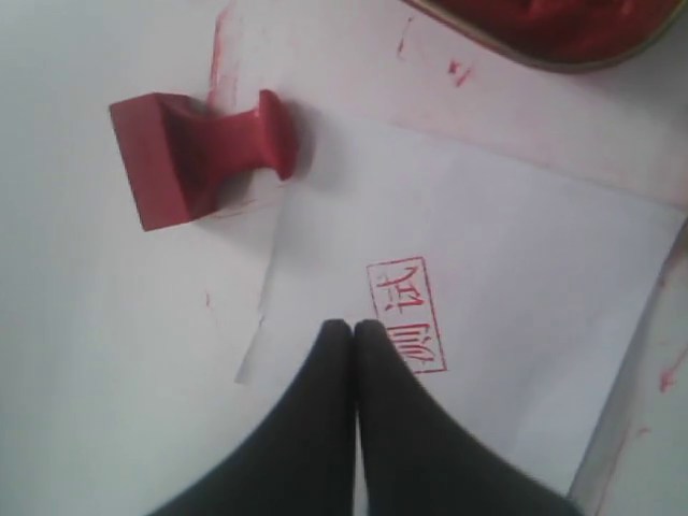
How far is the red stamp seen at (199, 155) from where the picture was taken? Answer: About 185 mm.
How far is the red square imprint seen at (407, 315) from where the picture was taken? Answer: About 183 mm.
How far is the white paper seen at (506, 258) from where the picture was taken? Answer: About 170 mm.
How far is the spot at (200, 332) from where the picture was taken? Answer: About 214 mm.
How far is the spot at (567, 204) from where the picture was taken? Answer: About 161 mm.
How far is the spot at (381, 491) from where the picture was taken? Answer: About 61 mm.
